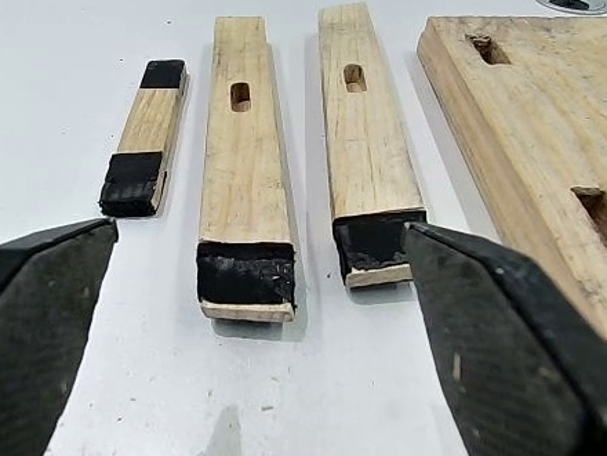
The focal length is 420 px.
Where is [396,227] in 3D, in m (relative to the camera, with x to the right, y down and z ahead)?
(0.036, 0.000, 0.165)

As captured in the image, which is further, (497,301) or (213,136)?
(213,136)

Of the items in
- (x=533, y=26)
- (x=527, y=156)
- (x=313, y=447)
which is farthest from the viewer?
(x=533, y=26)

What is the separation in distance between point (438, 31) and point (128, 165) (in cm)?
20.9

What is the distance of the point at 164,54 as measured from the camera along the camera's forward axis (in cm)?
29.7

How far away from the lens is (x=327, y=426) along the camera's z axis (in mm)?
135

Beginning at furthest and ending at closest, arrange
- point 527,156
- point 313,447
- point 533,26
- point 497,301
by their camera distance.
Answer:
point 533,26 > point 527,156 > point 313,447 > point 497,301

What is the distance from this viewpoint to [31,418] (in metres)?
0.06

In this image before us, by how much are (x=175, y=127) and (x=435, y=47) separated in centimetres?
17.1

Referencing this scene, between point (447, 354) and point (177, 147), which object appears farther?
point (177, 147)

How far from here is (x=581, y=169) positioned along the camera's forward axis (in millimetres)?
181

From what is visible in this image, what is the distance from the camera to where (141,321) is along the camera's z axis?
156 millimetres

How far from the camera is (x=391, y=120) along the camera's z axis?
0.686 ft

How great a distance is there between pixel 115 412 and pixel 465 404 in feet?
0.37

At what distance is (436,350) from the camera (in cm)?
8.5

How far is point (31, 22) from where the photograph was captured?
1.081ft

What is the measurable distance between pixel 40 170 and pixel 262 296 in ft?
0.50

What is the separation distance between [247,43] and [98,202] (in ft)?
0.48

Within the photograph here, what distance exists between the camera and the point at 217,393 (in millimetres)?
140

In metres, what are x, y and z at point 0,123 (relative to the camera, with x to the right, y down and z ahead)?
(-0.183, -0.063, 0.238)

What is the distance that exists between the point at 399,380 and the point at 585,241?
0.08 m

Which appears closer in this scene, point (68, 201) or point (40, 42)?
point (68, 201)

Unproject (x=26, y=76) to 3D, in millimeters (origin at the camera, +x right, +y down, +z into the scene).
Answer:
(-192, -105, 274)
